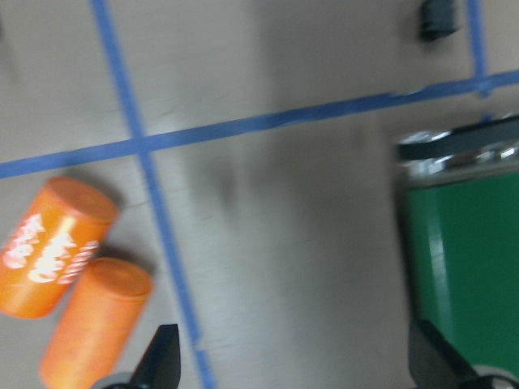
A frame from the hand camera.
Q: Horizontal alignment with the orange cylinder at pixel (69,218) requires moving which way, left or right?
A: Should be left.
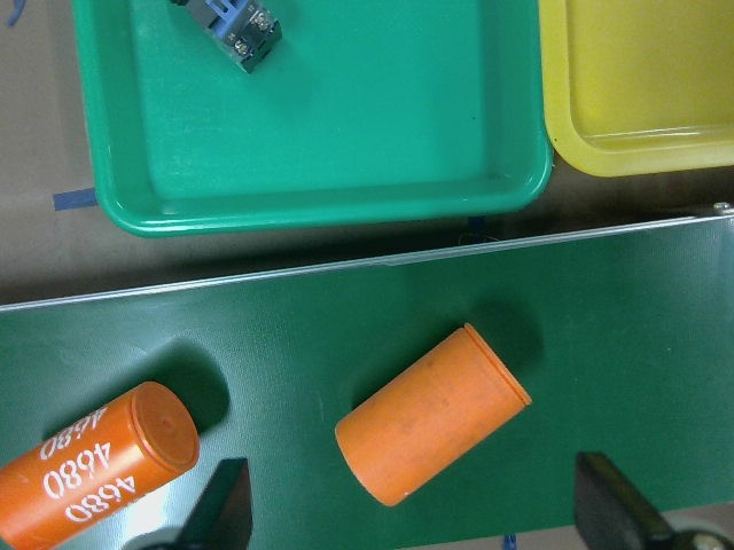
Q: Horizontal alignment with the orange cylinder at pixel (135,444) requires moving which way, left or right?
A: Should be left.
